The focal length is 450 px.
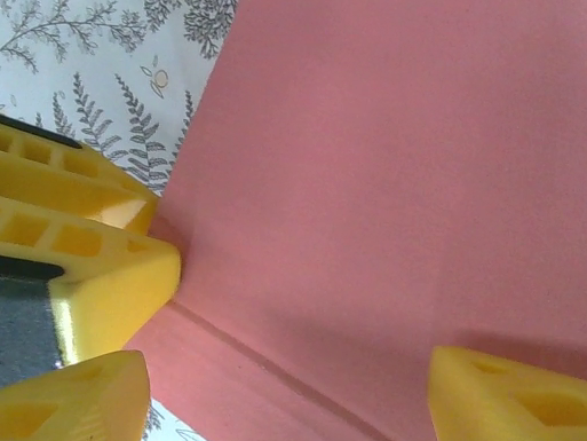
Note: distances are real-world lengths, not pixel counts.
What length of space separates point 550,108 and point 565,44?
13mm

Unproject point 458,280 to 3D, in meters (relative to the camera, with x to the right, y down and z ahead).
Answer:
(0.035, 0.012, 0.095)

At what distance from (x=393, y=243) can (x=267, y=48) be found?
0.216 feet

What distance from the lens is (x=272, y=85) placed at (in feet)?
0.40

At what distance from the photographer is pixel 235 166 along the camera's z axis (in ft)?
0.41

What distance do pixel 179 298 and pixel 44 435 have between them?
0.07 meters

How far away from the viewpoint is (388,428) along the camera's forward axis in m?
0.10

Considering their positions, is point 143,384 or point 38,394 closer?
point 38,394

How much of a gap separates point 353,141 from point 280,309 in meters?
0.05

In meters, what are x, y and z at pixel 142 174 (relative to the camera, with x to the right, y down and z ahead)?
(-0.069, -0.021, 0.201)

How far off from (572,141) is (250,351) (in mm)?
89

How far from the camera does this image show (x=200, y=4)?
0.571 feet

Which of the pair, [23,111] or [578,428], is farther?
[23,111]

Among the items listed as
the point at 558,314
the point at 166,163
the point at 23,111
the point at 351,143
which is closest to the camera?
the point at 558,314

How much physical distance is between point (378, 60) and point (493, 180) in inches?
1.56

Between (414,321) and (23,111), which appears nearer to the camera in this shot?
(414,321)

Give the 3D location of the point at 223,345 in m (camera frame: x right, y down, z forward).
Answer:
(-0.019, 0.034, 0.125)

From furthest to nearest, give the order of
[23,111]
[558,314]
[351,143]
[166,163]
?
[23,111]
[166,163]
[351,143]
[558,314]

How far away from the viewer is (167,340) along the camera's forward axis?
134 mm

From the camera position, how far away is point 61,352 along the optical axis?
9.6 cm

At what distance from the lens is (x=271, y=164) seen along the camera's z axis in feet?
0.40

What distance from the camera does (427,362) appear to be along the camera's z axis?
0.322 feet

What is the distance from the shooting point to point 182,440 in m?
0.21
